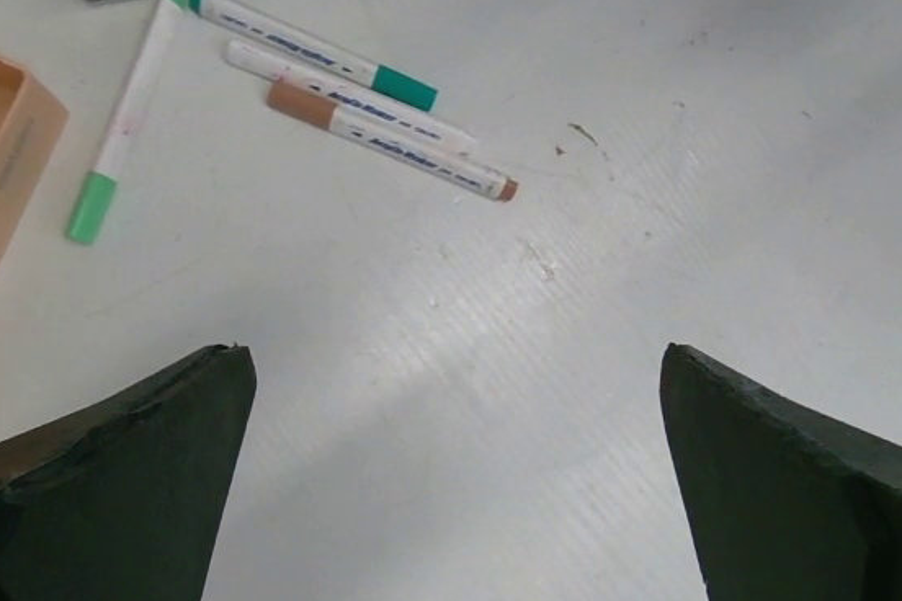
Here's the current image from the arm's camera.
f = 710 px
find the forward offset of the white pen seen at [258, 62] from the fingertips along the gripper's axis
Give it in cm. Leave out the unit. 20.5
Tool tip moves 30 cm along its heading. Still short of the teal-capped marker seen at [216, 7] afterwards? no
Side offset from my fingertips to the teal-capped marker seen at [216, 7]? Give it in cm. 11.3 to the left
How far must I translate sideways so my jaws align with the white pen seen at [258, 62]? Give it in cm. 9.3 to the left
